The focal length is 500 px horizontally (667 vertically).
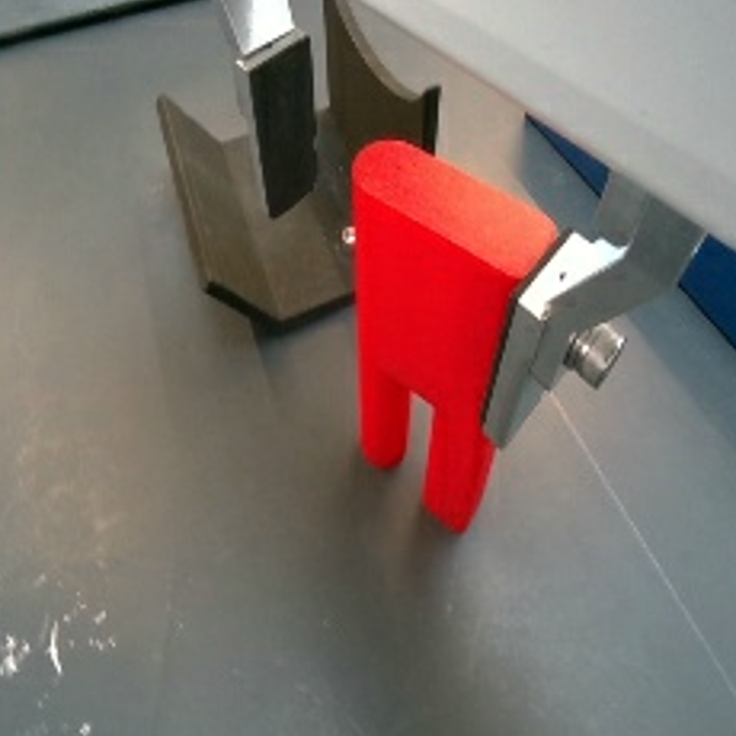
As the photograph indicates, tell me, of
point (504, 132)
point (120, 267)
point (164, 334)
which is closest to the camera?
point (164, 334)

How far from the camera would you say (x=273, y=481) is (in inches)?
7.94

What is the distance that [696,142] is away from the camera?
0.06m

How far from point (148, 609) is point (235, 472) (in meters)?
0.05

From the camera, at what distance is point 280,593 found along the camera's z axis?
7.09 inches

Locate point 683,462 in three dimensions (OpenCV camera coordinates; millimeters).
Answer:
(129, 29, 203)

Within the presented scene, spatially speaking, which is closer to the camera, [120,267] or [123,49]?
[120,267]

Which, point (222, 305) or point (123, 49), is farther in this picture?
point (123, 49)

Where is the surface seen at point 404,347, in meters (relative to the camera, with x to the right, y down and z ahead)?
(0.011, -0.005, 0.156)

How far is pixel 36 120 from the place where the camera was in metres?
0.33

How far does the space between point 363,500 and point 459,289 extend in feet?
0.30

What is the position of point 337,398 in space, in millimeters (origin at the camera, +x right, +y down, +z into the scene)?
(-13, 10, 221)

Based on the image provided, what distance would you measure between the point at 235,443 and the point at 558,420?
13.8 cm

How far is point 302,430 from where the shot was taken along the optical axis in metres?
0.21

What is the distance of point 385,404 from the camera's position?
17.9 centimetres

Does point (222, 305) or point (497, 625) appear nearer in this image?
point (497, 625)

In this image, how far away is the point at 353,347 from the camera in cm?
23.4

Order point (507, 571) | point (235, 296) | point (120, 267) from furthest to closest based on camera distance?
point (120, 267)
point (235, 296)
point (507, 571)

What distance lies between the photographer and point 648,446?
0.21 metres

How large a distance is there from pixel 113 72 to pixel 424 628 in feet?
1.17

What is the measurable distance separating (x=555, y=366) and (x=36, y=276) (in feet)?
0.86

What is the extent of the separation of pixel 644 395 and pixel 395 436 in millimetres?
115

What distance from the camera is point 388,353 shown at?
0.532ft
